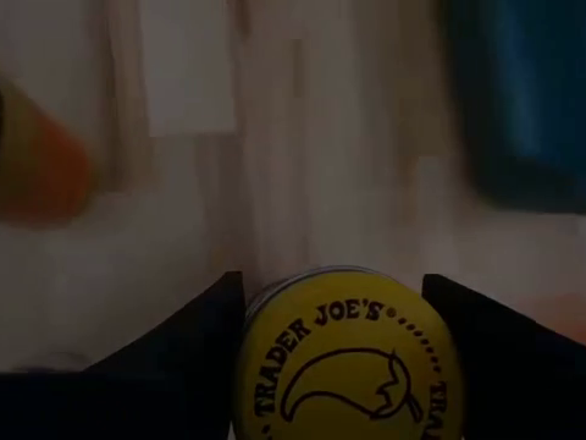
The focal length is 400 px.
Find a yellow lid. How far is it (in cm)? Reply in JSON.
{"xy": [348, 374], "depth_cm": 7.2}
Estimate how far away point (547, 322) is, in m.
0.24
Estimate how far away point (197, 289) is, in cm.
19.2
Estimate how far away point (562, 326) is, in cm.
24.7
